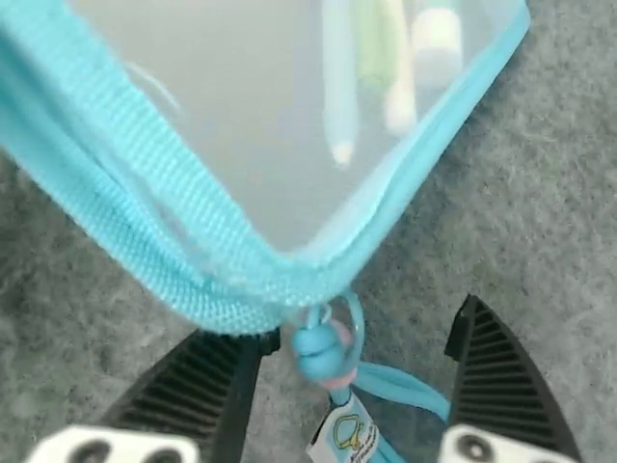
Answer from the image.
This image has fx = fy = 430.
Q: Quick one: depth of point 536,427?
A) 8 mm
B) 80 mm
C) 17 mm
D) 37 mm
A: B) 80 mm
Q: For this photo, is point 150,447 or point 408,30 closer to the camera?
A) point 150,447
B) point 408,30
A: A) point 150,447
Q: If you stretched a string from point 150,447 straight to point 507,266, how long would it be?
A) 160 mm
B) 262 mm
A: A) 160 mm
